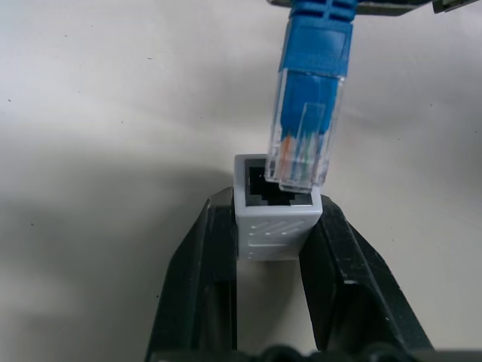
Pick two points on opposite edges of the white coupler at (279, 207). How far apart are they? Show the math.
Physical size ≈ 2.1 cm
Opposite edges: (234, 207), (321, 207)
Apparent size = 321 - 234 = 87 px
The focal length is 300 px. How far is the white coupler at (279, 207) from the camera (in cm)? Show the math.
Depth = focal length · physical size / apparent size = 300 · 2.1 / 87 = 7.2 cm
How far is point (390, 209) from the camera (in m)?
0.109
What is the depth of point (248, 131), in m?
0.121
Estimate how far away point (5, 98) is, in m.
0.120
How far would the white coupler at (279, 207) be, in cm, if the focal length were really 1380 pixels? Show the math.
Depth = focal length · physical size / apparent size = 1380 · 2.1 / 87 = 33.3 cm
